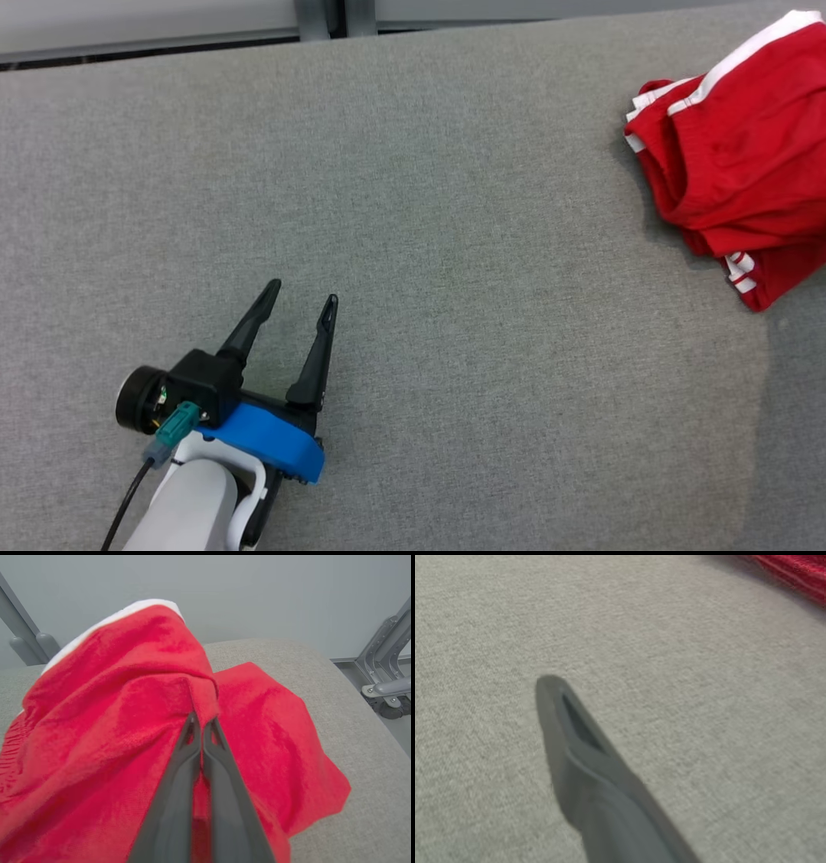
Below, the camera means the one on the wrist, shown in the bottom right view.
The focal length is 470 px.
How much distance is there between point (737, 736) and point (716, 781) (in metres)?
0.030

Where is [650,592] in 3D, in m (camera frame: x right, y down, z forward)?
(0.018, -0.070, 0.296)

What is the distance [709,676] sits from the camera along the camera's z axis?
24.2 cm

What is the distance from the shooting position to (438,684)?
174 millimetres

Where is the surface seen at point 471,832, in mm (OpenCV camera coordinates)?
(-43, 38, 138)

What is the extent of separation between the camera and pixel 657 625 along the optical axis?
10.41 inches

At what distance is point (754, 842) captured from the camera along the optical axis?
0.180m

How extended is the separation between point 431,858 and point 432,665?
8.3cm

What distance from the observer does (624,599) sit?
27.7 centimetres

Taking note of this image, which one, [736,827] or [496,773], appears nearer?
[496,773]

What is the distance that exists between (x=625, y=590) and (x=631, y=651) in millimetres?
65

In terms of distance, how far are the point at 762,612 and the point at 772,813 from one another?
0.162 metres

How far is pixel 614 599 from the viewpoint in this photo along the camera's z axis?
274 millimetres

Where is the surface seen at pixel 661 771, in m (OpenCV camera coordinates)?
(0.013, 0.022, 0.186)

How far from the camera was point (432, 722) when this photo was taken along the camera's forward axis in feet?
0.525

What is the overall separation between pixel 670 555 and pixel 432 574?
18.2 centimetres

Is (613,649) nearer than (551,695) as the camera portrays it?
No

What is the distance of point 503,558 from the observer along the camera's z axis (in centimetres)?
27.8

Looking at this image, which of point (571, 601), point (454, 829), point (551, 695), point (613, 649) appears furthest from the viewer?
point (571, 601)

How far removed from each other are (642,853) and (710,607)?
0.816 feet

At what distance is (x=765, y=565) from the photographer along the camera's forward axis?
0.363 metres

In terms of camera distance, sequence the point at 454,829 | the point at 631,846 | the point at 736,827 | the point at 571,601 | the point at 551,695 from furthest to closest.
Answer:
1. the point at 571,601
2. the point at 736,827
3. the point at 454,829
4. the point at 551,695
5. the point at 631,846
